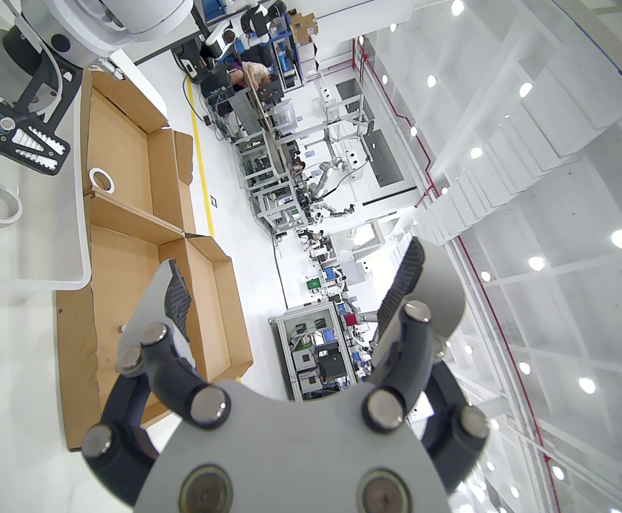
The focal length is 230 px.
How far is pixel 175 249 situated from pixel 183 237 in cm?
3.2

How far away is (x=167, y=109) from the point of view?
85.09 inches

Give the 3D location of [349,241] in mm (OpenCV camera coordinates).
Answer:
(1264, -142, 6242)

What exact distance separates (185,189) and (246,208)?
284.7cm

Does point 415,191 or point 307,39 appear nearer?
point 307,39

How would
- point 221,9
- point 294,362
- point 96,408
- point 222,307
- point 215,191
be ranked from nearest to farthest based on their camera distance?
point 96,408
point 222,307
point 215,191
point 294,362
point 221,9

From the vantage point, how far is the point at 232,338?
0.654m

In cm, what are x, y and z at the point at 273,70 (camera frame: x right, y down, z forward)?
(-46.6, -295.5, 380.9)

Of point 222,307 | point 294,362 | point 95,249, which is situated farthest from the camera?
point 294,362

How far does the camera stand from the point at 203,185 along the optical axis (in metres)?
2.427

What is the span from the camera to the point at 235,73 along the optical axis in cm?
343.2

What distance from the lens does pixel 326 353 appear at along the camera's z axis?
326.7cm

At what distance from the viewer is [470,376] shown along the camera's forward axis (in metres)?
6.130

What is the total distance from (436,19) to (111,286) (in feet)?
18.726

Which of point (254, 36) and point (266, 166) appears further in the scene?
point (266, 166)

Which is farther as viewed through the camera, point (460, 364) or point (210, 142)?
point (460, 364)

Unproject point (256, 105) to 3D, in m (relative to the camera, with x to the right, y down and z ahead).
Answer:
(-0.698, -2.214, 3.602)

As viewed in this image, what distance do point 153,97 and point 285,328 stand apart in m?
2.801

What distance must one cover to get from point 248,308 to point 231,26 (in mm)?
3659

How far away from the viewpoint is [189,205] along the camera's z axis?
0.788 meters

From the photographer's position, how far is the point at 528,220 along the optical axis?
3.513 meters

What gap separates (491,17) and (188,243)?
15.922 ft

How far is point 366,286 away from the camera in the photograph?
618.5 cm
